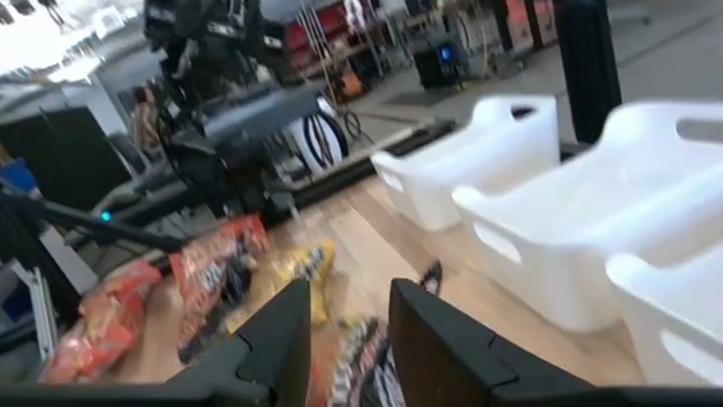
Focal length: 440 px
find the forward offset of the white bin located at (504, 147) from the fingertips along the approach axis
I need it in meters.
0.384 meters
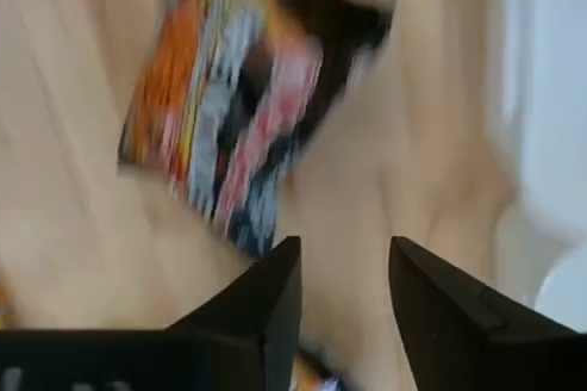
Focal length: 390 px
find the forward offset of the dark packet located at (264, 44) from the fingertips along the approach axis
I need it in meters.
0.083 meters
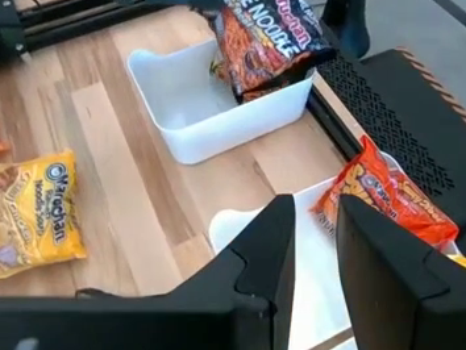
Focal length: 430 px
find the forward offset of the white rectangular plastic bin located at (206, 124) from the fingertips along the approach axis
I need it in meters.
0.339 meters
